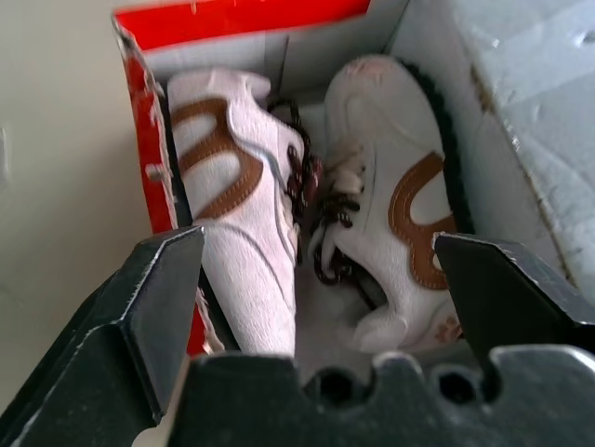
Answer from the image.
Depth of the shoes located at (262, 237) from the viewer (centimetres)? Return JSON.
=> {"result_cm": 15.1}
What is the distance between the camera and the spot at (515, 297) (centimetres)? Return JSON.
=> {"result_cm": 7.0}
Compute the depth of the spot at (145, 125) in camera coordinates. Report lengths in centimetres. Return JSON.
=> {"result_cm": 14.3}
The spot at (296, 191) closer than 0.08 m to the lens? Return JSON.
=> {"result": false}
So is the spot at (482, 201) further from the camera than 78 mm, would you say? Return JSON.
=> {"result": true}
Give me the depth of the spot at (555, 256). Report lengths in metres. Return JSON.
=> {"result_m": 0.124}
